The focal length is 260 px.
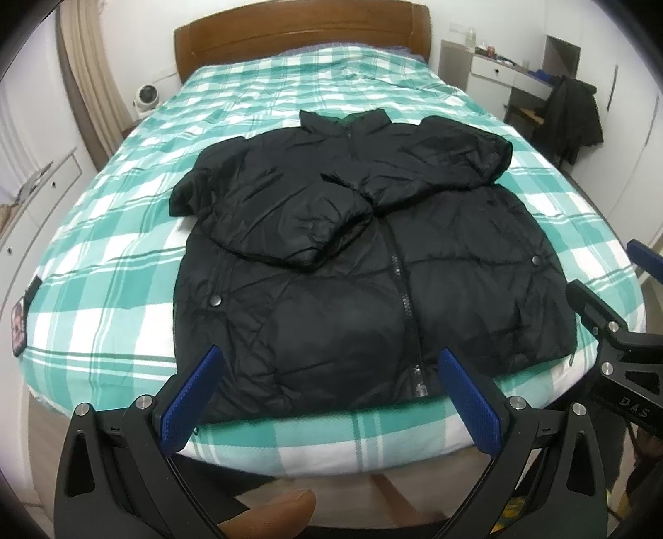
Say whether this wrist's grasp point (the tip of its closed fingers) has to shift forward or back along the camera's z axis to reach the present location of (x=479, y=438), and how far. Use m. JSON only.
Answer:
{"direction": "back", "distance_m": 0.069}

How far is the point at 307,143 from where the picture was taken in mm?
466

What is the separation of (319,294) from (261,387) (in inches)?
4.10

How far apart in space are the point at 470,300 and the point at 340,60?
1.50m

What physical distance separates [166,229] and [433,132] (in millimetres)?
503

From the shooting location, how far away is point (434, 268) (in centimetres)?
24.7

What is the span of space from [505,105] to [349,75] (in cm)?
128.8

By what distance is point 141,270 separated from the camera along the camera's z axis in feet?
1.04

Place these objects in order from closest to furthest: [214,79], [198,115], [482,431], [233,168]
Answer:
[482,431]
[233,168]
[198,115]
[214,79]

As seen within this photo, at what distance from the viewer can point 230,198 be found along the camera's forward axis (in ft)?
1.11

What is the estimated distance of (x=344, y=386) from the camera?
0.21m

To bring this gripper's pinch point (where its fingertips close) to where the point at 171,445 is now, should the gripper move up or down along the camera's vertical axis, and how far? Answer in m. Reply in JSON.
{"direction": "down", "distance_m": 0.019}

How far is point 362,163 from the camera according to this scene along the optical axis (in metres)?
0.35

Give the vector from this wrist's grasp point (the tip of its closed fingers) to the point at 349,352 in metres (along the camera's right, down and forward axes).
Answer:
(0.017, 0.033, 0.083)

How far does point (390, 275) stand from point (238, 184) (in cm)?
26.0

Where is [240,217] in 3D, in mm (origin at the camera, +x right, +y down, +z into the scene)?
(-118, -74, 315)

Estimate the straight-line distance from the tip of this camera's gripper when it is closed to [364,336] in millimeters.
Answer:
95

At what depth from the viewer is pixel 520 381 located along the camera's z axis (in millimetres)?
230

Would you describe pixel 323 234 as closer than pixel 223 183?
Yes

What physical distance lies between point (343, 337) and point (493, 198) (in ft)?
1.04

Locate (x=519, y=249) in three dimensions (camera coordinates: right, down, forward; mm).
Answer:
(246, -32, 266)

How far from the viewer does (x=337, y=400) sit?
0.692 feet

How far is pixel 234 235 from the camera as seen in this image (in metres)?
0.30

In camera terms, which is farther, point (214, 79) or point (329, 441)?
point (214, 79)

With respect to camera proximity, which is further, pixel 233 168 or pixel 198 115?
pixel 198 115

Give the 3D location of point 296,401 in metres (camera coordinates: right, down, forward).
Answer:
(-0.031, 0.116, 0.210)

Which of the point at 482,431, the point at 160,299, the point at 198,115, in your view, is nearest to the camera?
the point at 482,431
